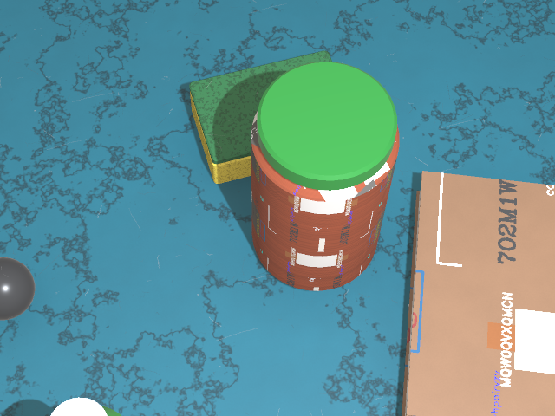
Is the jar @ [321, 173] further back in the scene than the point at [241, 224]? (yes/no)
Answer:
No
What depth does the camera see the point at [551, 208] at? [cm] Tell me briefly.
Answer:
About 70.2 centimeters.
what depth is the point at [256, 261] at
[cm] Answer in a sentence.
Answer:
It's roughly 71.2 centimeters from the lens.
